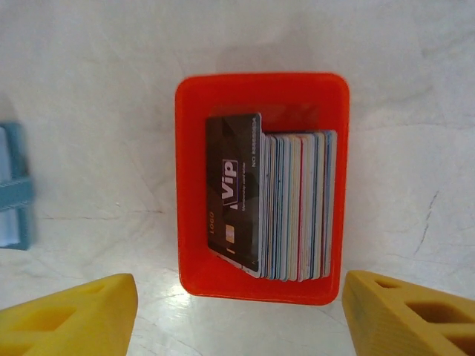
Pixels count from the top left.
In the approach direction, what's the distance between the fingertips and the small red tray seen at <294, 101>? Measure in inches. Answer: Roughly 3.6 inches ahead of the tips.
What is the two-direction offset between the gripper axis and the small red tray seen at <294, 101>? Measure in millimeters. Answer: You'd move 31 millimeters to the right and 40 millimeters up.
